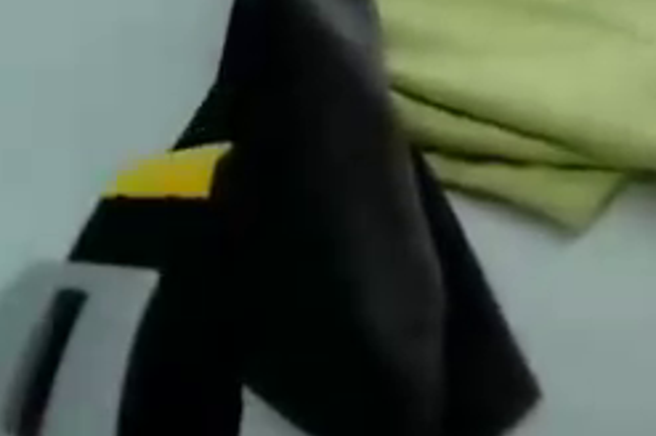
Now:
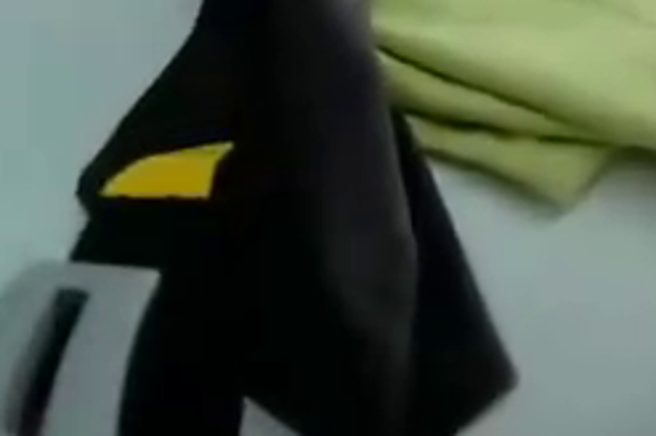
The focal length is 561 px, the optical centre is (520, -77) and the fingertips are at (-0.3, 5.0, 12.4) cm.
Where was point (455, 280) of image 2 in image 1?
[478, 305]
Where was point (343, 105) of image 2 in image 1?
[365, 150]
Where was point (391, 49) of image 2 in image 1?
[405, 88]
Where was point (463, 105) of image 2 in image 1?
[477, 138]
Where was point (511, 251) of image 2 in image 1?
[529, 275]
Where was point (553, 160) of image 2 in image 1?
[566, 187]
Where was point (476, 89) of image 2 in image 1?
[489, 122]
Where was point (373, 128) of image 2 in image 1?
[392, 166]
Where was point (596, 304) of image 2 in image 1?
[611, 319]
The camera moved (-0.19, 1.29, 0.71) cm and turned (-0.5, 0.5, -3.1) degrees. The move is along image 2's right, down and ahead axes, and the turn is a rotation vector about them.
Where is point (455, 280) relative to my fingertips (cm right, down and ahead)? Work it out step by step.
In image 1: (478, 305)
Lens distortion: too large to triangulate
Depth by eye ≈ 13.6 cm
Right of the camera ≈ -1.9 cm
Down from the camera ≈ 10.2 cm
Offset = (right, down, depth) - fingertips = (-1.9, 10.2, 13.6) - (-0.3, 5.0, 12.4) = (-1.6, 5.2, 1.2) cm
Between the fingers? no
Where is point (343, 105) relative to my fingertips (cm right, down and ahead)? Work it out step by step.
In image 1: (365, 150)
Lens distortion: too large to triangulate
Depth by eye ≈ 15.1 cm
Right of the camera ≈ -5.1 cm
Down from the camera ≈ 5.3 cm
Offset = (right, down, depth) - fingertips = (-5.1, 5.3, 15.1) - (-0.3, 5.0, 12.4) = (-4.8, 0.3, 2.7) cm
Between the fingers? no
